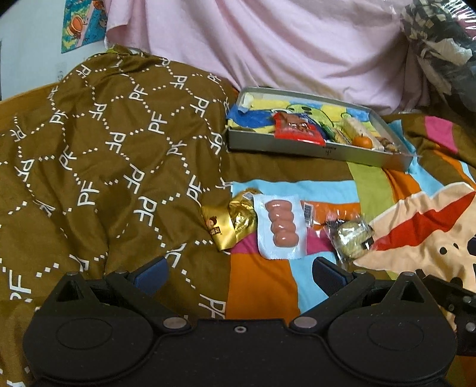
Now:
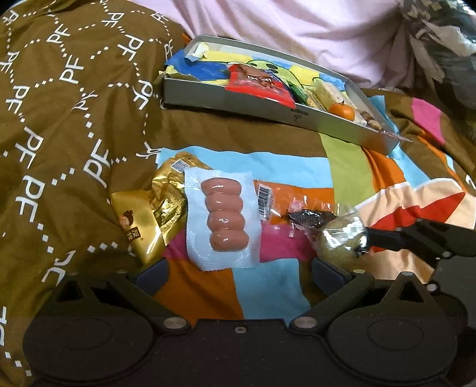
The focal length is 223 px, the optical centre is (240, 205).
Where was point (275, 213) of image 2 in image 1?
[316, 223]
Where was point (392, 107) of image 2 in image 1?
[407, 128]
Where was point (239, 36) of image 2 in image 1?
[275, 84]
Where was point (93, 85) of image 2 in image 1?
[177, 136]
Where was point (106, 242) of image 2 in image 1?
[206, 240]
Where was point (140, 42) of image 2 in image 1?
[206, 102]
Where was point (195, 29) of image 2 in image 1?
[239, 82]
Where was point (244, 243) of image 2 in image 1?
[296, 241]
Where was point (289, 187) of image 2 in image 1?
[325, 203]
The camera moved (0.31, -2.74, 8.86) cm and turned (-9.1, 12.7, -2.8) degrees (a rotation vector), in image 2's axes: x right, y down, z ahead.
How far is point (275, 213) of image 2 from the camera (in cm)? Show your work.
Same point in image 1: (316, 223)
Lens distortion: small
Corrected for the turn = (316, 223) rotated by (9.1, -12.7, 2.8) degrees = (264, 190)
Disparity in y = 190 - 213 = -23 px
Pixels from centre = 190 - 205 = -15 px
Depth = (focal length * move down - pixels from centre * move ahead) / disparity = (223 * (-2.74) - (-15) * 8.86) / (-23) = (-611.02 - (-132.9)) / (-23) = -478.12 / (-23) = 20.8 cm
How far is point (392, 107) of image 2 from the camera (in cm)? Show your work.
Same point in image 1: (407, 128)
Lens distortion: too large to triangulate
Depth by eye ≈ 32.1 cm
